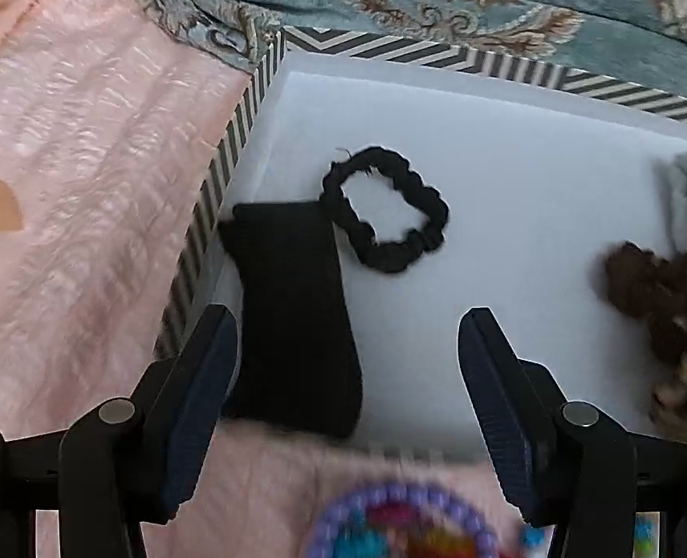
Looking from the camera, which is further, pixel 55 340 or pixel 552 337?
pixel 552 337

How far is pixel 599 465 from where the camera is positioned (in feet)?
0.218

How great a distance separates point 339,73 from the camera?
0.291 m

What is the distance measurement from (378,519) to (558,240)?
0.166m

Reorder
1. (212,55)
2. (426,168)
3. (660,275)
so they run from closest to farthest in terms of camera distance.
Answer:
(660,275) < (426,168) < (212,55)

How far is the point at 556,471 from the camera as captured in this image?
72 mm

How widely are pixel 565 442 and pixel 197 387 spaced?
0.067 metres

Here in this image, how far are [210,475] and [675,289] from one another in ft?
0.768

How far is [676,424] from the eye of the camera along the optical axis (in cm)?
17.9

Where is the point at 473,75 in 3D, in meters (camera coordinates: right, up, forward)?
(0.081, 0.123, 0.279)

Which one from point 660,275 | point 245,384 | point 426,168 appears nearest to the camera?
point 245,384

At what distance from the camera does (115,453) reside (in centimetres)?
7.0

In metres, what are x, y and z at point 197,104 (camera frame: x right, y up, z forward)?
(-0.090, 0.105, 0.281)

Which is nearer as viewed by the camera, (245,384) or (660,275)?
(245,384)

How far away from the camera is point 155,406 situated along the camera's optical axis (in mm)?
82

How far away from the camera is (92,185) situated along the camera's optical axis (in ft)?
0.796

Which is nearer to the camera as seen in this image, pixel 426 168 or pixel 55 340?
pixel 55 340

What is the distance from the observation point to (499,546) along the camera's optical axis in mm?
175

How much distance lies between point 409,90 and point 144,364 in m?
0.221

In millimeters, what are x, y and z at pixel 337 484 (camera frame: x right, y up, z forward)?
(-2, -84, 190)

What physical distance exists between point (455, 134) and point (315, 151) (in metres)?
0.083

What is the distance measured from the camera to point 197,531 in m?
0.176

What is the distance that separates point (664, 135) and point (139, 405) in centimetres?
35.1
